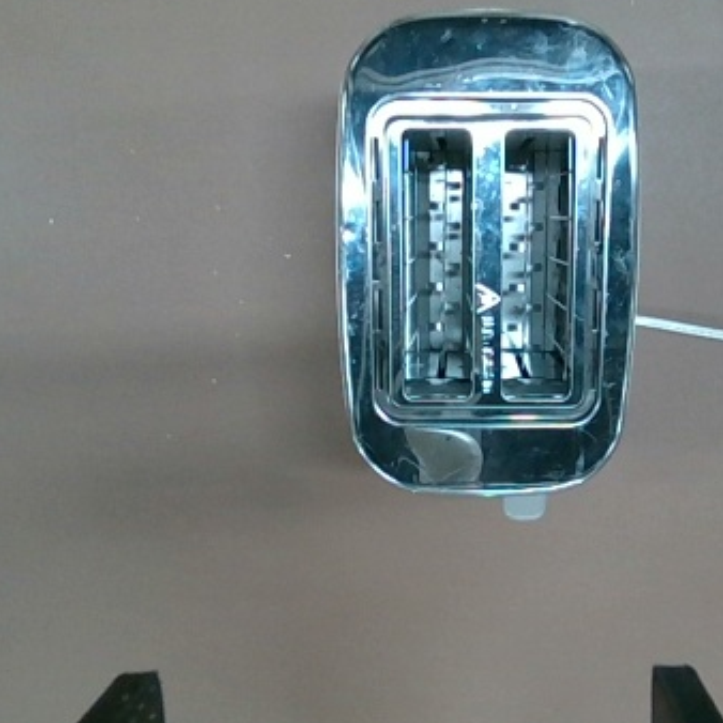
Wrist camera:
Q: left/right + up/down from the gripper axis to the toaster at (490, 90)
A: Move the gripper 2.7 centimeters to the right and 17.4 centimeters up.
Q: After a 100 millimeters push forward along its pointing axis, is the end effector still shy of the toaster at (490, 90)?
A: yes
